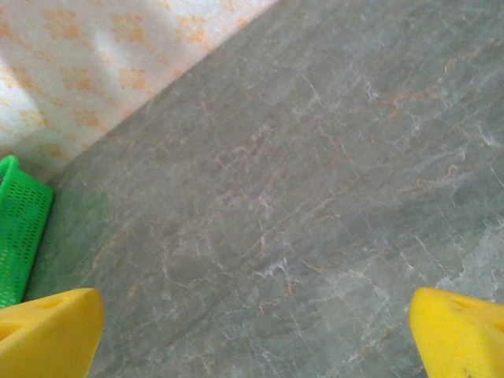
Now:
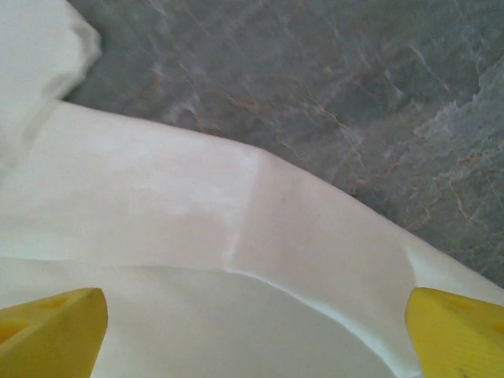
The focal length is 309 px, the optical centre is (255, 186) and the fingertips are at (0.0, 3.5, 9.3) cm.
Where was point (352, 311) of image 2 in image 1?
out of view
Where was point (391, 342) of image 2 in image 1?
out of view
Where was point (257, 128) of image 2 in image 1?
[322, 284]
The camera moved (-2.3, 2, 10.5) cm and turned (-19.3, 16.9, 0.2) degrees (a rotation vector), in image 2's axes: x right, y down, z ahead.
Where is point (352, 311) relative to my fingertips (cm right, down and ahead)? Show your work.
Match in image 1: out of view, so can't triangulate
Estimated depth ~ 12.7 cm
Right of the camera = (x - centre x) * depth / focal length = (352 - 255) * 12.7 / 309 = 4.0 cm
Down from the camera = (y - centre y) * depth / focal length = (311 - 186) * 12.7 / 309 = 5.1 cm
From the fingertips = (right, down, depth) - fingertips = (4.0, 5.1, 12.7) - (0.0, 3.5, 9.3) = (4.0, 1.6, 3.4) cm
Would the fingertips close on that exact spot? no
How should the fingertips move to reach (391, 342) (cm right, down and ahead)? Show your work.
Match in image 1: out of view, so can't triangulate
Estimated depth ~ 12.1 cm
Right of the camera = (x - centre x) * depth / focal length = (391 - 255) * 12.1 / 309 = 5.3 cm
Down from the camera = (y - centre y) * depth / focal length = (342 - 186) * 12.1 / 309 = 6.1 cm
From the fingertips = (right, down, depth) - fingertips = (5.3, 6.1, 12.1) - (0.0, 3.5, 9.3) = (5.3, 2.6, 2.8) cm
Would the fingertips close on that exact spot? no
